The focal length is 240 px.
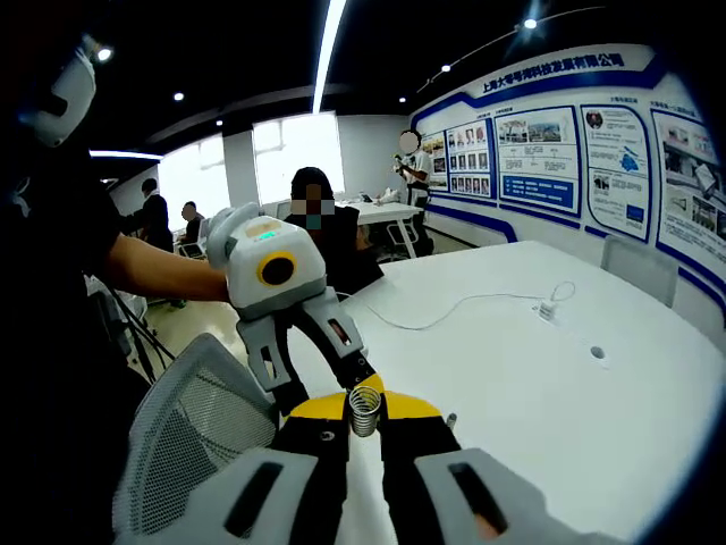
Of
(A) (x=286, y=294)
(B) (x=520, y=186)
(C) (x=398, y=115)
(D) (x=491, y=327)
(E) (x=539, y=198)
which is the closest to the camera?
(A) (x=286, y=294)

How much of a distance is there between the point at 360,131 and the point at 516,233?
3520 mm

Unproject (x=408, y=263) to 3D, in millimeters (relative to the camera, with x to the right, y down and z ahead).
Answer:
(152, -60, 861)

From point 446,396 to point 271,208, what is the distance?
471.4cm

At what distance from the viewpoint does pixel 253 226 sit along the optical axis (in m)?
0.158

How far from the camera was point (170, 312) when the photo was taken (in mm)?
2351

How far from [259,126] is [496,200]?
4392 millimetres

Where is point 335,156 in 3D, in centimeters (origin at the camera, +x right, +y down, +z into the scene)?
(-62.5, -242.8, 419.4)

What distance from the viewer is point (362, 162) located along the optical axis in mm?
4330

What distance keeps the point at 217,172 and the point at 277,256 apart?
16.637ft

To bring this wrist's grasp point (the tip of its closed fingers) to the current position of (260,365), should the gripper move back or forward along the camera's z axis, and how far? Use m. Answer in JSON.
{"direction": "forward", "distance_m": 0.028}

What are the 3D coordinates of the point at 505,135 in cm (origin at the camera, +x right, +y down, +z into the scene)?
(160.7, -168.5, 206.1)

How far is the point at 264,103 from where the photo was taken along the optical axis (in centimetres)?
317.6

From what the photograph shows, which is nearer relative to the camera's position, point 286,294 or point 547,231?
point 286,294

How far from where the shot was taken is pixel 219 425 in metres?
0.233

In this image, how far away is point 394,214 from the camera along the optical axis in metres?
2.229

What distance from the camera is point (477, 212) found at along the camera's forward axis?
308.1 centimetres

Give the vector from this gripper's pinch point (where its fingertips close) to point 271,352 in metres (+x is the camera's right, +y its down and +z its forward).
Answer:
(-0.075, -0.008, 0.036)

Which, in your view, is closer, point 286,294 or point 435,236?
point 286,294

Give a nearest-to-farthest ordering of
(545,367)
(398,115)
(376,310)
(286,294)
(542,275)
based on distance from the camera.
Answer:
(286,294), (545,367), (376,310), (542,275), (398,115)

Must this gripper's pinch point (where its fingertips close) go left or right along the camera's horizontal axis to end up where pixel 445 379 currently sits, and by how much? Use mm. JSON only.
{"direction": "right", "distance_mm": 124}

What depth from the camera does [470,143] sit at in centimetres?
272.6

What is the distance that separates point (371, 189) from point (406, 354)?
15.003 feet

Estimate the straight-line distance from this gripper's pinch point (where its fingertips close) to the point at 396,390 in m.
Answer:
0.253

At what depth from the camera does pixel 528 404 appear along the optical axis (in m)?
0.266

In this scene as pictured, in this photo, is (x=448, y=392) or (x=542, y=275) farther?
(x=542, y=275)

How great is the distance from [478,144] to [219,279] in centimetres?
340.1
